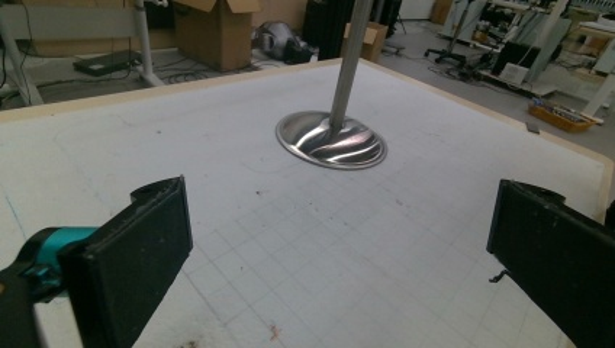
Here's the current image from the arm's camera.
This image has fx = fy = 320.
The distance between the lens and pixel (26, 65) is 190.1cm.
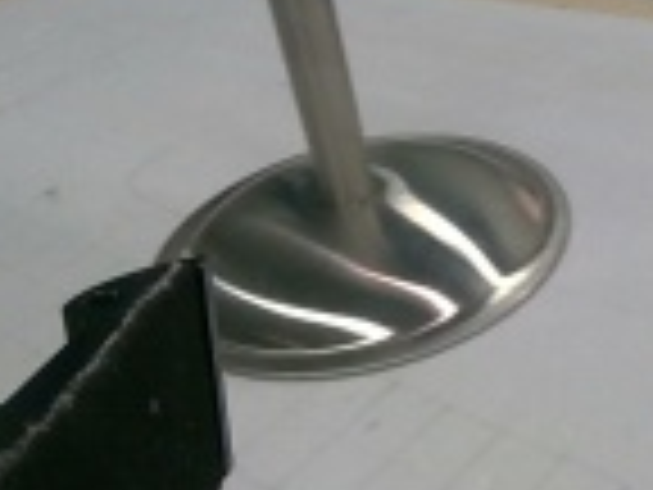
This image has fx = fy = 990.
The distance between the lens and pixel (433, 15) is 52.7cm.
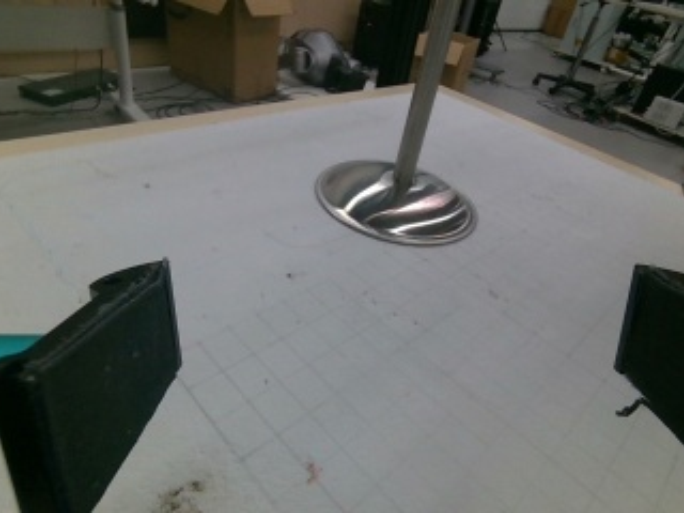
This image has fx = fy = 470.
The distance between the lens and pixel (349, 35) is 322.4cm.
